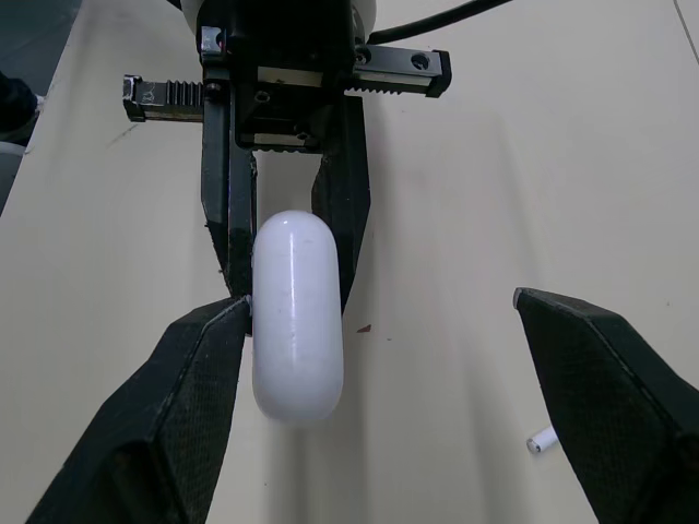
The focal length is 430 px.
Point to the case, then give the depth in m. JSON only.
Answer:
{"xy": [298, 316], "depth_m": 0.094}

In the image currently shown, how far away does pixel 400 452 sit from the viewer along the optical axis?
174 mm

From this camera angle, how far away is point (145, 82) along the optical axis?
125 mm

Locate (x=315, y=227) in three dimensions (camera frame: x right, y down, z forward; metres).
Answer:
(-0.009, -0.009, 0.107)

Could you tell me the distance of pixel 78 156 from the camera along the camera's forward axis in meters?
0.214

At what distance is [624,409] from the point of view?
2.58 inches

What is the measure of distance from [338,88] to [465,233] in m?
0.110

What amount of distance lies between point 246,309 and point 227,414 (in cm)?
2.3

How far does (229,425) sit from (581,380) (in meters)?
0.067

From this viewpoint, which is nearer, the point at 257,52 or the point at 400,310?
the point at 257,52

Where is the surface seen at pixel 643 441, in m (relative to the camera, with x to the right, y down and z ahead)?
(0.043, 0.026, 0.062)

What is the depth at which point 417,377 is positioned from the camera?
186 mm

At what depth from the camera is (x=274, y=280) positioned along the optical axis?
97mm

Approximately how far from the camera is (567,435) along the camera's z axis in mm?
82

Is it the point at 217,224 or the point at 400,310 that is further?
the point at 400,310

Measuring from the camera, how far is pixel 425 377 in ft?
0.610

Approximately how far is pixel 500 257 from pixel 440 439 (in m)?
0.092
